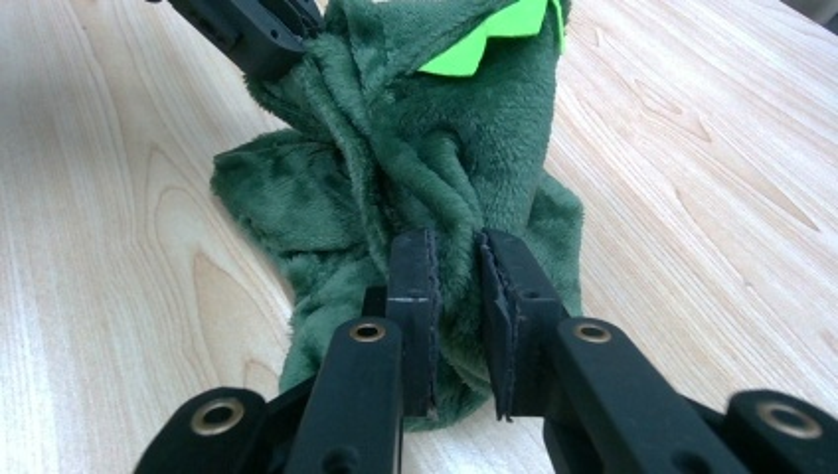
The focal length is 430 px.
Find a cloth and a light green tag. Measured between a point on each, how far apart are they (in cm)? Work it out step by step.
Cloth: pixel (408, 153), depth: about 11.7 cm
Light green tag: pixel (516, 22), depth: about 10.5 cm
Difference in the image plane: about 4.0 cm
Depth difference = 11.7 - 10.5 = 1.2 cm
Straight-line distance = sqrt(difference in the image plane^2 + depth difference^2) = sqrt(4.0^2 + 1.2^2) = 4.2 cm
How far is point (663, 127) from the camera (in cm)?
25.8
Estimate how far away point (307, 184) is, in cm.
17.9
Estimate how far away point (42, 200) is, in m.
0.20
